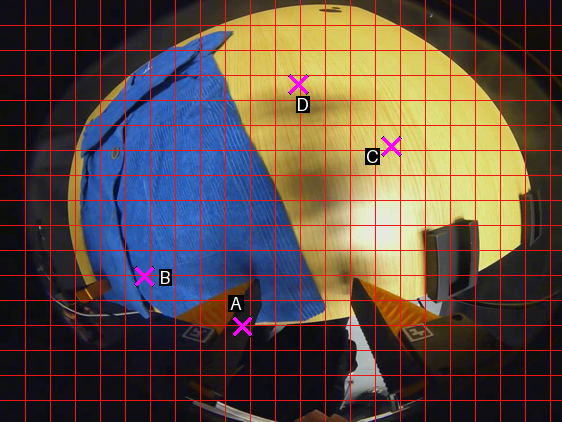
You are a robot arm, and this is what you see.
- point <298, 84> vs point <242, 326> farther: point <298, 84>
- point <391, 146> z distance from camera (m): 0.125
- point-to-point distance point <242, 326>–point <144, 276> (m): 0.176
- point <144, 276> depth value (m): 0.180
